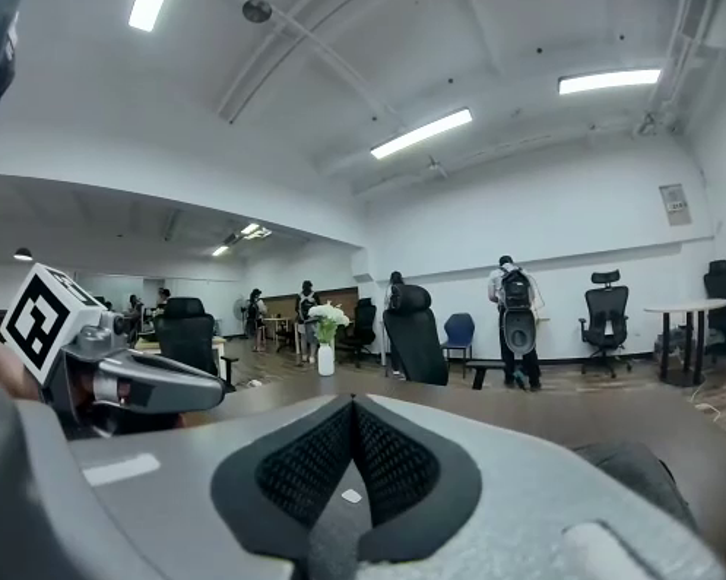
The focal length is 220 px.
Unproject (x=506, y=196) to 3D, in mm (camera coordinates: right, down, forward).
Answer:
(2053, -1326, 2716)

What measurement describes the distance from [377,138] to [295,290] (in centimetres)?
402.3

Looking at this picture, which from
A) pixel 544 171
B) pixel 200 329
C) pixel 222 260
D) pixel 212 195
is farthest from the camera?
pixel 222 260

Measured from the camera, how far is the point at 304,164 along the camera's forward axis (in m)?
3.094

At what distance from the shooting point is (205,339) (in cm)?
162.0

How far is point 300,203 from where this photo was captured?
9.814ft

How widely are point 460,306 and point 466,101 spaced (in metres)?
2.763

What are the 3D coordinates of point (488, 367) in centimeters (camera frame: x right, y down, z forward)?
(77.0, 47.3, 121.5)

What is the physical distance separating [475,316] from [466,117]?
2.560 metres

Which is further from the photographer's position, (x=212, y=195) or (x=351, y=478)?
(x=212, y=195)

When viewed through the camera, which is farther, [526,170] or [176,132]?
[526,170]

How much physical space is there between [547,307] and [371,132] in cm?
333.9

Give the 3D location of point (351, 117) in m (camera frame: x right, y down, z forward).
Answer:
(-0.132, -2.189, 2.374)

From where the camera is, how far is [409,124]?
8.054 ft

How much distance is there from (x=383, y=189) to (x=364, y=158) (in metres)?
0.772

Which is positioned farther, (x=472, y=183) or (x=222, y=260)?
(x=222, y=260)

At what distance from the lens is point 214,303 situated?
504.6 centimetres

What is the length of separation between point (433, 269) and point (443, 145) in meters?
1.880

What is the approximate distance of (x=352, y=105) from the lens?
2.183 m

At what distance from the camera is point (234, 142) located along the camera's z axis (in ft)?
7.179

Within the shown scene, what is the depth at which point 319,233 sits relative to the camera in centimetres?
322.9

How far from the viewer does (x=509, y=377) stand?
2155 millimetres

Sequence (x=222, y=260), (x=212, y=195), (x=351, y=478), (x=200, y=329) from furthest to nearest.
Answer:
(x=222, y=260), (x=212, y=195), (x=200, y=329), (x=351, y=478)
